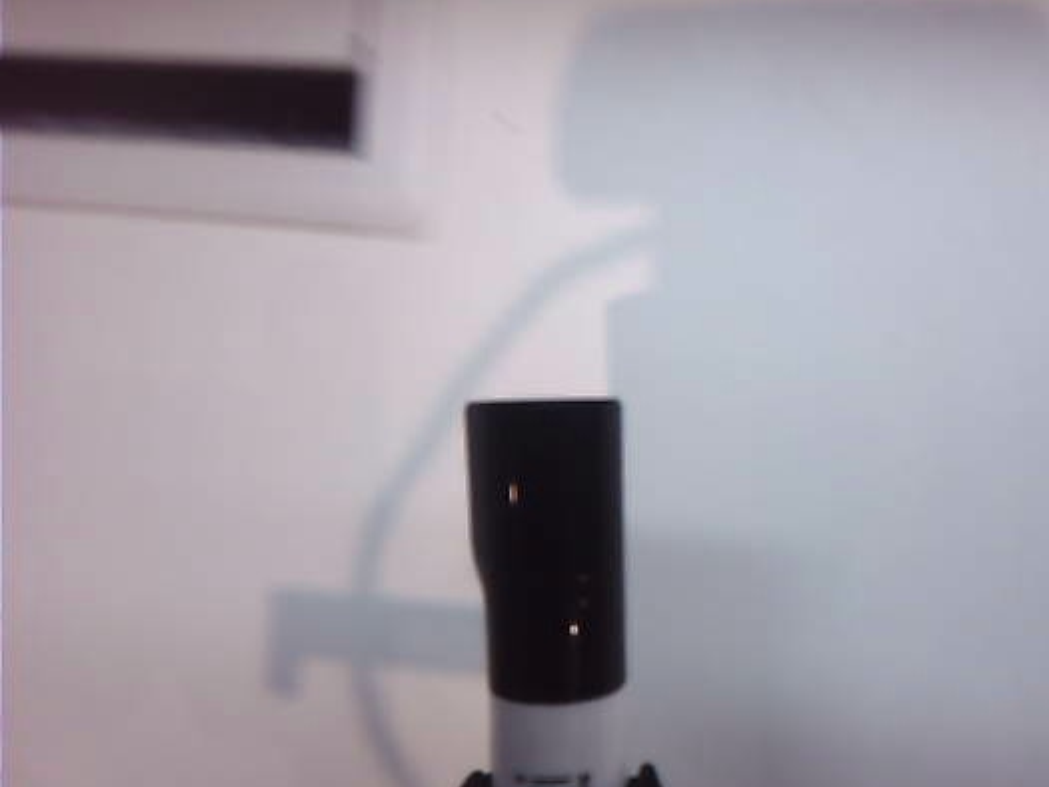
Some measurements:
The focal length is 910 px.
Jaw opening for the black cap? Roughly 1.4 centimetres.
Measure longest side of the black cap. Roughly 2.8 centimetres at its longest.
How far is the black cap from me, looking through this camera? Estimated at 8.6 centimetres.
